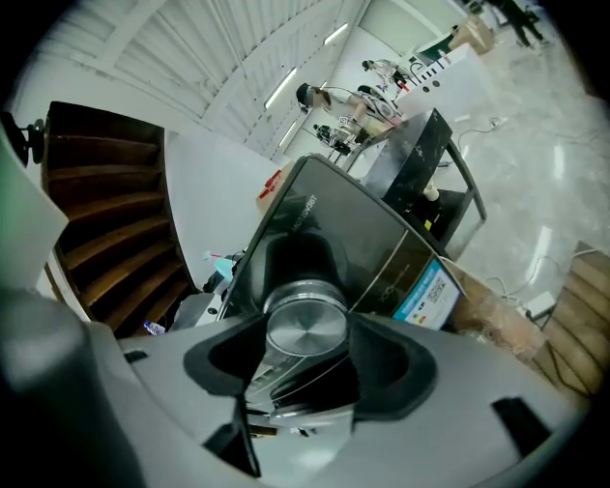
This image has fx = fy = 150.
Compute the depth of point (204, 296) in camera coordinates. Report lengths in m. Format: JSON Answer: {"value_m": 0.717}
Distance between point (316, 114) and the round silver dial @ (306, 325) please
Report lengths in m. Format: JSON Answer: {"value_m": 7.508}
